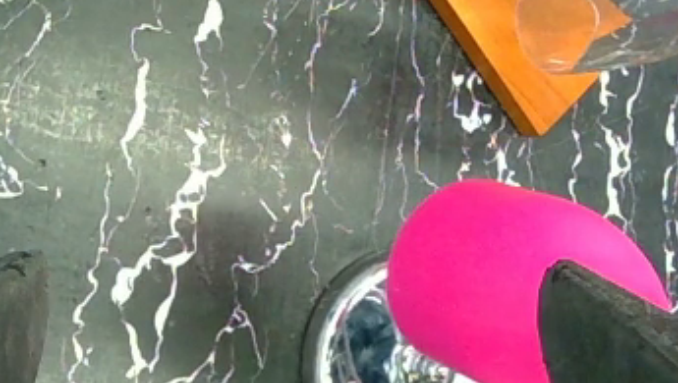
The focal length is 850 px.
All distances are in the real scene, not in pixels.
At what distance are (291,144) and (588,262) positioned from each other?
26.1 centimetres

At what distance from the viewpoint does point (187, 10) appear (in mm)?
494

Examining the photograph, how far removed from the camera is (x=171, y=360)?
49.2 cm

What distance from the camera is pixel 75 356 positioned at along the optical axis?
46.8 centimetres

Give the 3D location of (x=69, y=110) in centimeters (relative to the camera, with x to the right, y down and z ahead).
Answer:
(-15.0, -4.5, 46.5)

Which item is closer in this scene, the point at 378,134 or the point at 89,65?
the point at 89,65

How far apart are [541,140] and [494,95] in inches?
2.03

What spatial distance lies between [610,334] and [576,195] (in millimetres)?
520

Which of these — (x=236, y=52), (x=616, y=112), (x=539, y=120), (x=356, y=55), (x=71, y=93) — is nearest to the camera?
(x=71, y=93)

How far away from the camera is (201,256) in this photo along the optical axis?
19.63 inches

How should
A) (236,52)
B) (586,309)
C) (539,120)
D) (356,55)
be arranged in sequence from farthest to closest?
(539,120) → (356,55) → (236,52) → (586,309)

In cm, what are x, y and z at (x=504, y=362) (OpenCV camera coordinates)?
(5.9, 6.1, 30.7)

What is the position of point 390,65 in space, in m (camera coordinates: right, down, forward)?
(0.033, -0.082, 0.553)

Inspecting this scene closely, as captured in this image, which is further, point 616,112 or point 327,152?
point 616,112

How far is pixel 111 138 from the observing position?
18.71 inches

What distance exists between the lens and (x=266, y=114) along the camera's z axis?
0.516 meters

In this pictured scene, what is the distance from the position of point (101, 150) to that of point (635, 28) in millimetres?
285

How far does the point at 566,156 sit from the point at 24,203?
37.2 centimetres

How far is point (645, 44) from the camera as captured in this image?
380mm

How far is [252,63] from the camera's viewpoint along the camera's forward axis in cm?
51.2

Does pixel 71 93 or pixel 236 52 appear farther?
pixel 236 52

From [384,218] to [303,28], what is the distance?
13.2 centimetres

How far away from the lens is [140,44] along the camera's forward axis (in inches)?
18.99
